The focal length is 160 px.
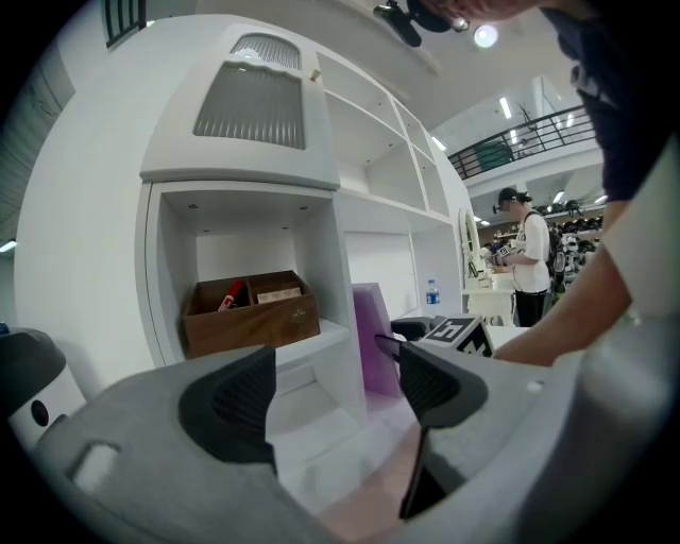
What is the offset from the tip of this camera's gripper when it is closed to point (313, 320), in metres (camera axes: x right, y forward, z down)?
(-0.050, 0.145, 0.033)

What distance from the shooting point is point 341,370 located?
30.7 cm

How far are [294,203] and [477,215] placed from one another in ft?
18.86

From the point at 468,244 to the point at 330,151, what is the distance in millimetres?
1709

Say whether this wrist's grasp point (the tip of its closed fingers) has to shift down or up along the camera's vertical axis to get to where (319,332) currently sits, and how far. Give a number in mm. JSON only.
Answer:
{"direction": "down", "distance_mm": 54}

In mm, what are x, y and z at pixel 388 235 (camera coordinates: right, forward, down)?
(244, 777, -164)

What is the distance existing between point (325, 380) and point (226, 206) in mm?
462

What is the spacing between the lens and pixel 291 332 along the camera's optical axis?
9.14 inches

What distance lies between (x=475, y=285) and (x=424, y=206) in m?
1.30

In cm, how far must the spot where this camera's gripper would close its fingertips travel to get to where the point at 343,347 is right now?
20.3

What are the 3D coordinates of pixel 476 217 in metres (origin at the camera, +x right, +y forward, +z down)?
(4.153, 3.893, -1.540)

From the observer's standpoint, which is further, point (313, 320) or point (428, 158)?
point (428, 158)

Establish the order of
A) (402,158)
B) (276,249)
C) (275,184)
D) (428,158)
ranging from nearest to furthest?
(275,184) → (276,249) → (402,158) → (428,158)

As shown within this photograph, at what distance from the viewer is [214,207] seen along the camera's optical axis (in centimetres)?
20.8

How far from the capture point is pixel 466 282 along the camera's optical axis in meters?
1.32

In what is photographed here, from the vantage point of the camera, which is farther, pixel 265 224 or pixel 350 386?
pixel 265 224

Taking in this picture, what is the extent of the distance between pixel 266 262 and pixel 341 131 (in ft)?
1.61

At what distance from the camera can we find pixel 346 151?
1.820 ft

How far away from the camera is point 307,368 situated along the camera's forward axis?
17.48 inches

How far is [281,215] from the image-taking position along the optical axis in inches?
11.86

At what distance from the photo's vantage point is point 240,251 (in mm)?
375

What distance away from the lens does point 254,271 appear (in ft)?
1.29

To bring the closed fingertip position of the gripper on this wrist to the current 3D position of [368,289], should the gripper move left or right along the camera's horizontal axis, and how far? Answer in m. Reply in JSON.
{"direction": "right", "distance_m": 0.045}

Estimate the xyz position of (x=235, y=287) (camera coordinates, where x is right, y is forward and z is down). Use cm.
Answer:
(-19.0, 26.4, 3.6)

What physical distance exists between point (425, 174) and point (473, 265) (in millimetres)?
1171

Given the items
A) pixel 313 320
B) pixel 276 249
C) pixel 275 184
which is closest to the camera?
pixel 275 184

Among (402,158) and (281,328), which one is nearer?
(281,328)
